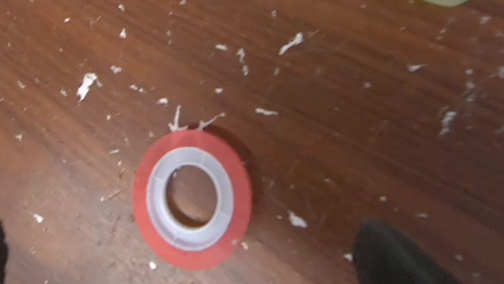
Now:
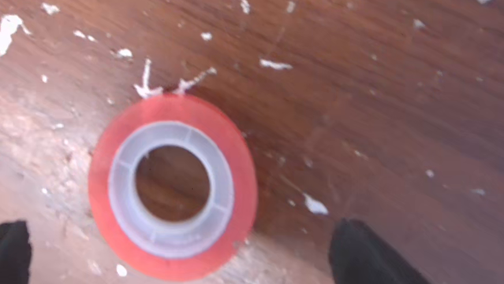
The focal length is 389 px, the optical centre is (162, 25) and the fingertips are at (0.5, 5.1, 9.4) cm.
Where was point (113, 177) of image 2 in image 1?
[149, 188]
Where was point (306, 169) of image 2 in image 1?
[290, 191]
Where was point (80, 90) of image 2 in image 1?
[132, 126]
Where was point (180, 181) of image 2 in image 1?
[198, 197]
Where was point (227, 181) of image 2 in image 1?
[229, 194]
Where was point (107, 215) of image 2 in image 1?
[144, 217]
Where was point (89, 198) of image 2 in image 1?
[132, 205]
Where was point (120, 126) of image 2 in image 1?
[156, 150]
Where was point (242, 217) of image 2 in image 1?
[239, 222]
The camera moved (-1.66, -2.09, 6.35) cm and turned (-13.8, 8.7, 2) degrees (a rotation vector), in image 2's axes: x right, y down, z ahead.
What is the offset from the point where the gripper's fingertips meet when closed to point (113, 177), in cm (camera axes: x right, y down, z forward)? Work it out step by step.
Match in image 1: (149, 188)
Lens distortion: small
With the camera's turn undone = (149, 188) rotated by (13.8, -8.7, -2) degrees = (96, 89)
Disparity in y = 89 - 177 = -88 px
Pixels from centre = 89 - 25 = 64 px
Depth = (focal length * move down - pixels from centre * move ahead) / disparity = (389 * (-2.09) - 64 * 6.35) / (-88) = (-813.01 - 406.4) / (-88) = -1219.41 / (-88) = 13.9 cm
Right of the camera ≈ -1.8 cm
Down from the camera ≈ 5.1 cm
From the fingertips = (right, down, depth) - fingertips = (-1.8, 5.1, 13.9) - (0.5, 5.1, 9.4) = (-2.3, 0.0, 4.5) cm
Between the fingers? no
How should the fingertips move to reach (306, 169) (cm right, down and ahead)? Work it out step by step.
Match in image 1: (290, 191)
Lens distortion: small
With the camera's turn undone = (290, 191) rotated by (13.8, -8.7, -2) degrees = (224, 82)
Disparity in y = 82 - 169 = -87 px
Pixels from centre = 82 - 25 = 57 px
Depth = (focal length * move down - pixels from centre * move ahead) / disparity = (389 * (-2.09) - 57 * 6.35) / (-87) = (-813.01 - 361.95) / (-87) = -1174.96 / (-87) = 13.5 cm
Right of the camera ≈ 5.0 cm
Down from the camera ≈ 4.7 cm
From the fingertips = (right, down, depth) - fingertips = (5.0, 4.7, 13.5) - (0.5, 5.1, 9.4) = (4.5, -0.4, 4.1) cm
Between the fingers? no
